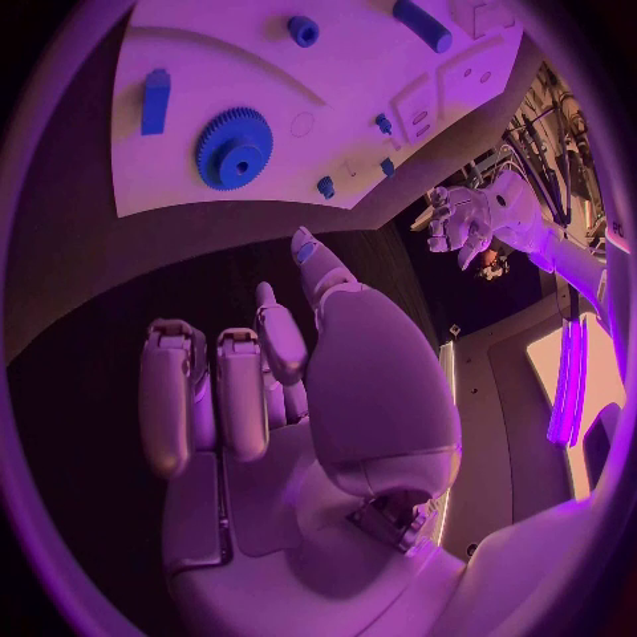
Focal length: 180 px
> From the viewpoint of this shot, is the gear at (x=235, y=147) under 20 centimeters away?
yes
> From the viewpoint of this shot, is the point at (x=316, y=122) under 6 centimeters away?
no
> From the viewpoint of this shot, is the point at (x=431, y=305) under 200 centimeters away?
no
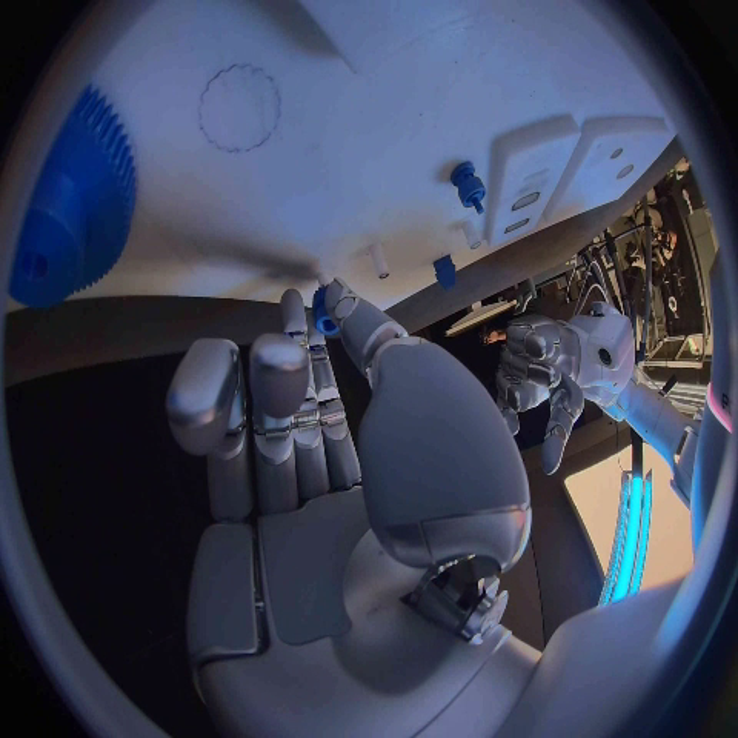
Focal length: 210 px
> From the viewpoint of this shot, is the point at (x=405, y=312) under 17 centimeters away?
no
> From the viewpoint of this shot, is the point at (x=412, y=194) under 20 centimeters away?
yes
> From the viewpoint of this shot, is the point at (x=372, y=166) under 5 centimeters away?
no
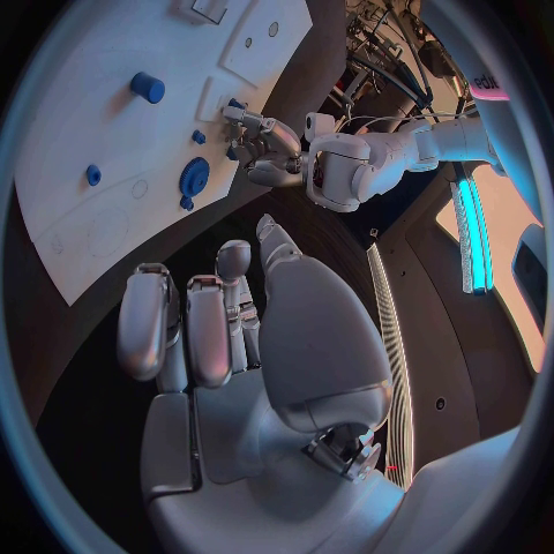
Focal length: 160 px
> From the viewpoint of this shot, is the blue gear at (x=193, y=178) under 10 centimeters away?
no
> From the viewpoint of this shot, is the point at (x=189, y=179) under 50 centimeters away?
yes
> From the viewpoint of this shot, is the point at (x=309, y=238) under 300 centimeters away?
yes
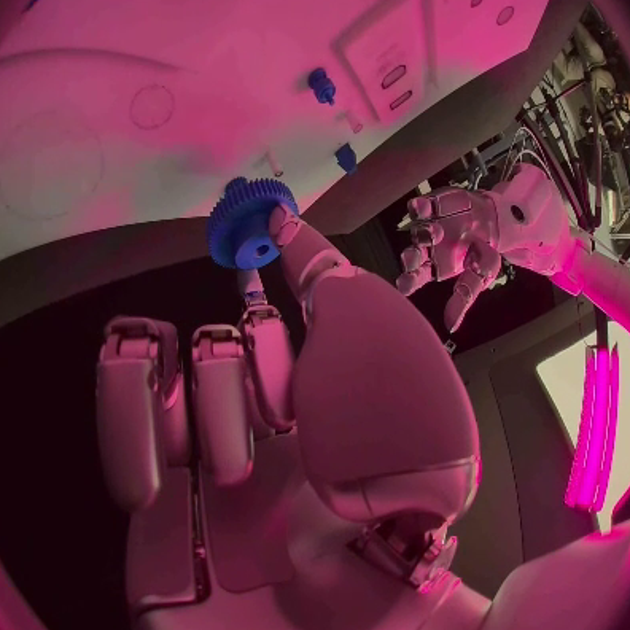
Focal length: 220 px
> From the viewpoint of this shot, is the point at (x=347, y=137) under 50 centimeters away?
yes
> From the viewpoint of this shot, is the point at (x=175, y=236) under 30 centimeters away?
yes
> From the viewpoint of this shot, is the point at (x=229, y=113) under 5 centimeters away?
no
